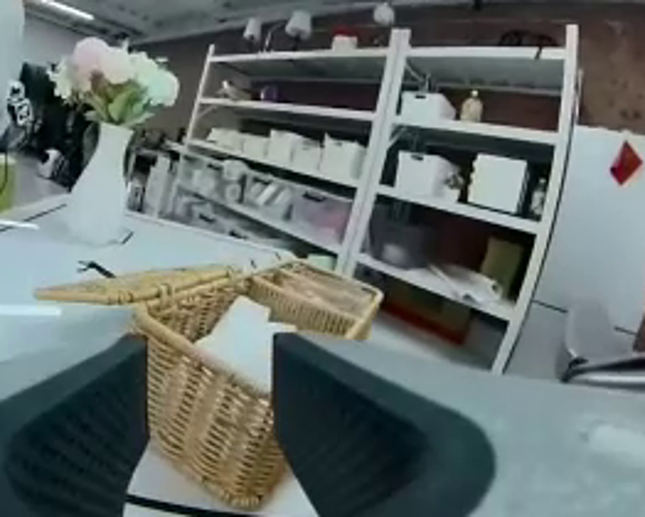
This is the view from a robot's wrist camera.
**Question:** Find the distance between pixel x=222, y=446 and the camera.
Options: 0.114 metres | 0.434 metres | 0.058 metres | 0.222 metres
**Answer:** 0.222 metres

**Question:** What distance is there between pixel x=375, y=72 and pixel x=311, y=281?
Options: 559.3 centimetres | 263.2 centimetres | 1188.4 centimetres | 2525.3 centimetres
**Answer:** 263.2 centimetres

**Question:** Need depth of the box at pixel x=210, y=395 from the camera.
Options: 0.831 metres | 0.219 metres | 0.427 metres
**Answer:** 0.219 metres

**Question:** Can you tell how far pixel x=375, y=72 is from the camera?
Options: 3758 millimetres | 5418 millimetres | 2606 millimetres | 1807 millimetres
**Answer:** 2606 millimetres

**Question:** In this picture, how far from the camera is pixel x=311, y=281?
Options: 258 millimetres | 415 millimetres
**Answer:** 415 millimetres

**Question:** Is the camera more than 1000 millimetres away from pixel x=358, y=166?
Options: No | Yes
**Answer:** Yes

